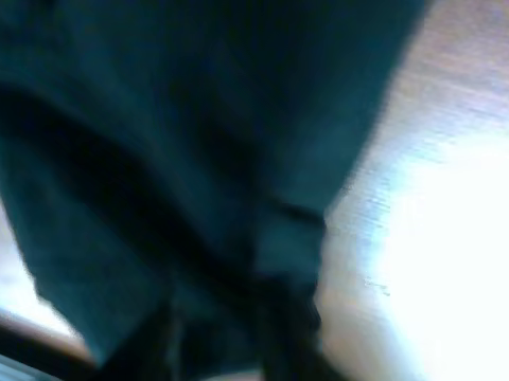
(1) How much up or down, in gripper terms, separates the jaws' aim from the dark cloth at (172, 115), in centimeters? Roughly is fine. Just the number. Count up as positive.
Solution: +4
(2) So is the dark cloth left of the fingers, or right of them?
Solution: left
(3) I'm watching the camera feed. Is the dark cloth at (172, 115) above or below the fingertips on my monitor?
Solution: above
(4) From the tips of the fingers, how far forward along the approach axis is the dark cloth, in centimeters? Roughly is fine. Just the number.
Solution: 6
